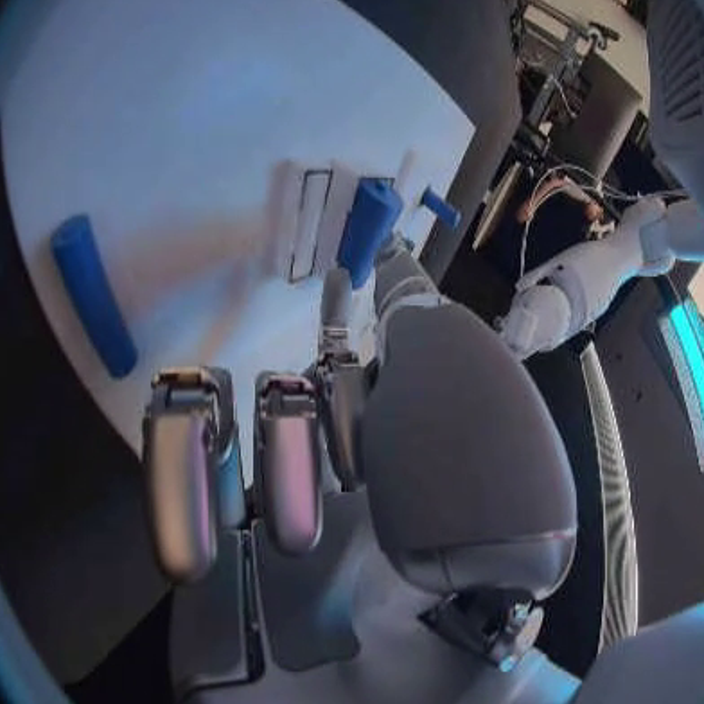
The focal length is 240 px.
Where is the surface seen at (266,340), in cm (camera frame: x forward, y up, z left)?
(16.5, 0.6, 6.0)

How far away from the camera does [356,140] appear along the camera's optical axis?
0.391 ft

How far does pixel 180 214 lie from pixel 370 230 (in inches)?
3.82

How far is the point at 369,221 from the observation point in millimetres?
130

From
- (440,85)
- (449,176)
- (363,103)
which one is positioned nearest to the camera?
(363,103)

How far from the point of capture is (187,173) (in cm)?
6.8

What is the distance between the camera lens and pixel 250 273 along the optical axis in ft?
0.399

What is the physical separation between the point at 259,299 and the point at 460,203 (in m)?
0.389

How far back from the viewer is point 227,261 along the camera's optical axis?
0.105 meters

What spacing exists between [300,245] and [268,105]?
0.059 metres

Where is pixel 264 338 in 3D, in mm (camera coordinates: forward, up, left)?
(163, 7, 60)

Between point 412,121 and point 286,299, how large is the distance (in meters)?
0.136

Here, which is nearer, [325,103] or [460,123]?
[325,103]

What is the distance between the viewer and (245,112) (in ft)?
0.228

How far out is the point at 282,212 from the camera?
115mm

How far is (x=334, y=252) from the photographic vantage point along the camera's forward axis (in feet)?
0.481

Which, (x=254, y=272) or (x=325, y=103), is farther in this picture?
(x=254, y=272)

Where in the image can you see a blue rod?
(94, 293)
